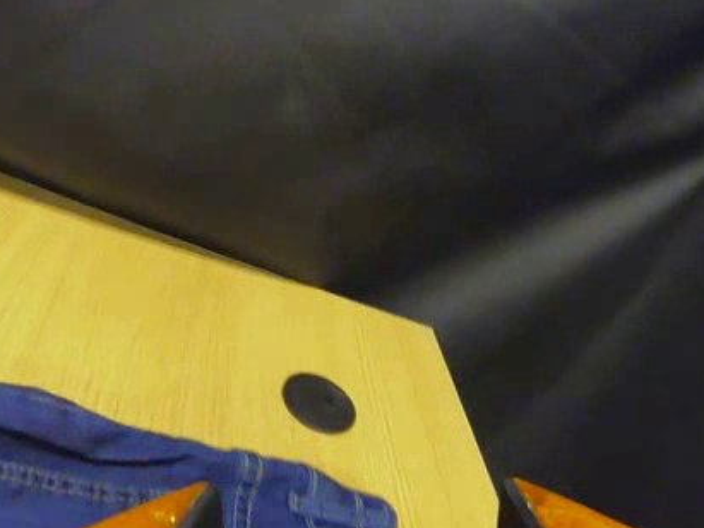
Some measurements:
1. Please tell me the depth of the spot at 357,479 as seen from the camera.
approximately 33.1 cm
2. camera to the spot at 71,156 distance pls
approximately 38.2 cm
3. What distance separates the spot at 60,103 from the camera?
approximately 34.7 cm
